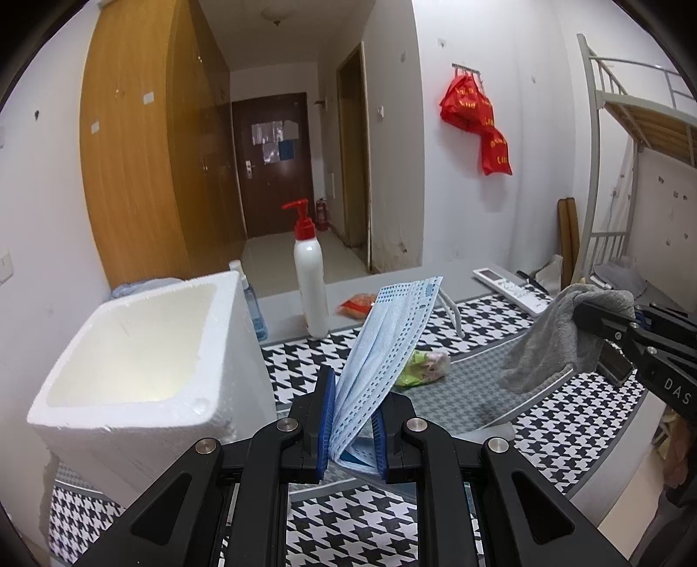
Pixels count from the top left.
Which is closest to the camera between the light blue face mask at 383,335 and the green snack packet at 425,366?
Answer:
The light blue face mask.
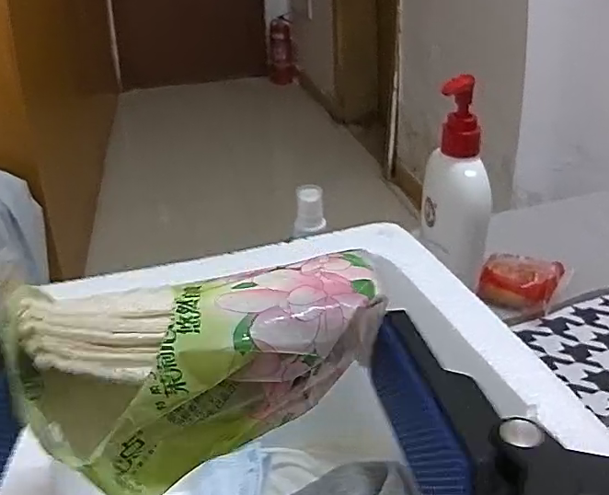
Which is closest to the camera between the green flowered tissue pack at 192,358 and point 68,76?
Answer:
The green flowered tissue pack at 192,358.
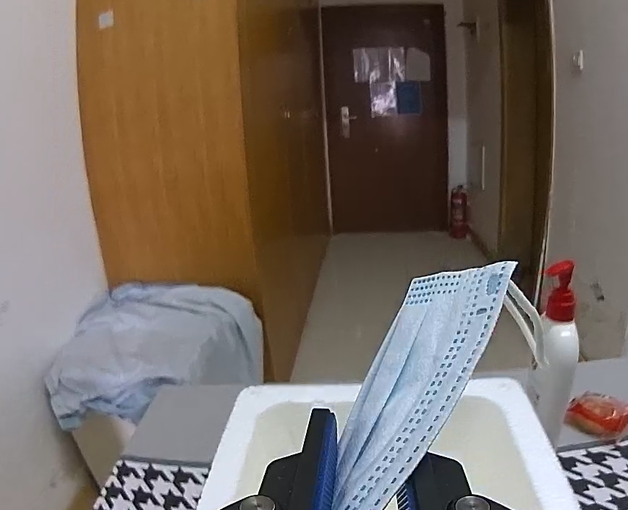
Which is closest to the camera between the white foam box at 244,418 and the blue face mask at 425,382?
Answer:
The blue face mask.
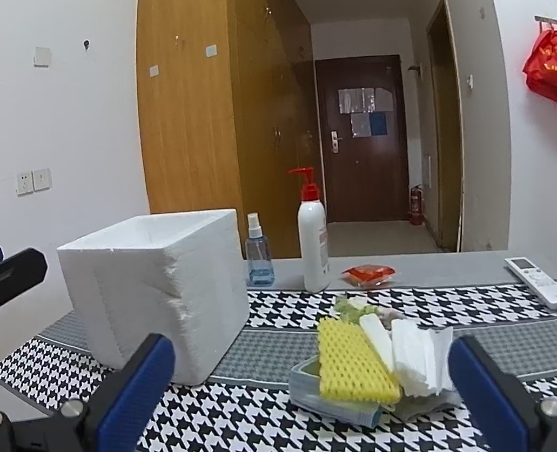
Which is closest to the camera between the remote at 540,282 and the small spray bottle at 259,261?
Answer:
The remote.
